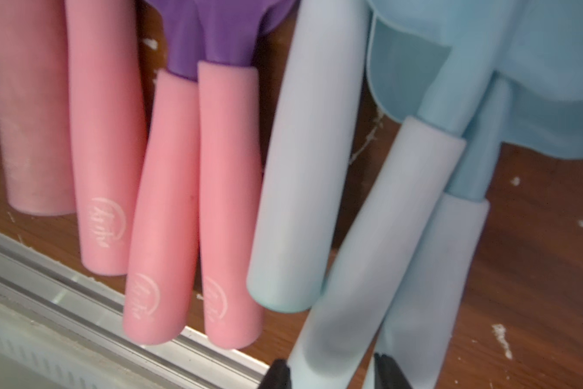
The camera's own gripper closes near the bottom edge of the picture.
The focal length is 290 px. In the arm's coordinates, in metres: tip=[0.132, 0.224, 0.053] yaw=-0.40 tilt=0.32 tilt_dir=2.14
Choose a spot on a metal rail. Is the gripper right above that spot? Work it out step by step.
Metal rail: at (27, 264)
Spot straight below the gripper: (315, 373)
Gap right in the picture: about -0.206 m
Gap up in the picture: about -0.012 m (as if seen from straight overhead; perspective puts the point's pixel above the landing spot)
Picture right, in the arm's axes = (cos(yaw), sin(yaw)) = (cos(-0.40), sin(-0.40)) = (0.921, -0.389)
Picture up, in the arm's axes = (-sin(yaw), cos(yaw)) = (0.389, 0.921)
Move = gap right * picture right + gap up * picture up = -0.206 * (0.921, -0.389) + (-0.012) * (0.389, 0.921) = (-0.194, 0.069) m
Goal = tip + move = (0.132, 0.224) + (-0.194, 0.069) = (-0.062, 0.293) m
Distance to move = sqrt((-0.194)^2 + 0.069^2) = 0.206 m
Lined up (within 0.02 m)? 0.206 >= 0.02, so no
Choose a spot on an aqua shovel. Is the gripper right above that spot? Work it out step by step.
Aqua shovel: at (365, 264)
Spot straight below the gripper: (315, 373)
Gap right in the picture: about 0.013 m
Gap up in the picture: about 0.035 m
Picture right, in the arm's axes = (cos(yaw), sin(yaw)) = (cos(-0.40), sin(-0.40)) = (0.921, -0.389)
Picture up, in the arm's axes = (-sin(yaw), cos(yaw)) = (0.389, 0.921)
Move = gap right * picture right + gap up * picture up = 0.013 * (0.921, -0.389) + 0.035 * (0.389, 0.921) = (0.026, 0.027) m
Goal = tip + move = (0.132, 0.224) + (0.026, 0.027) = (0.158, 0.251) m
Distance to move = sqrt(0.026^2 + 0.027^2) = 0.037 m
Lined up (within 0.02 m)? 0.037 >= 0.02, so no
